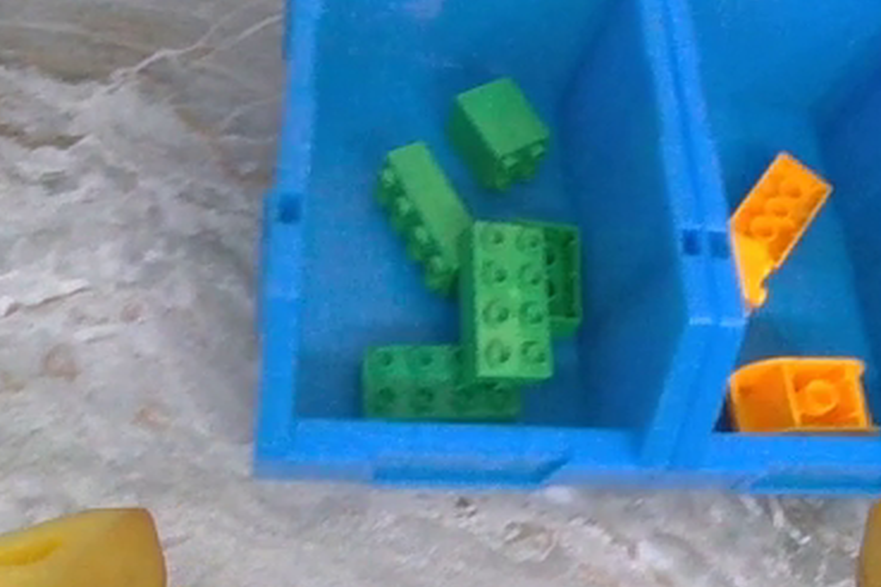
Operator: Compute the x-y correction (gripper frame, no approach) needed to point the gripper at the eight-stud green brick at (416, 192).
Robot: 39 mm to the left, 101 mm down.
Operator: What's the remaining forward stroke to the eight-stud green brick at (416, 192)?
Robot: 305 mm.
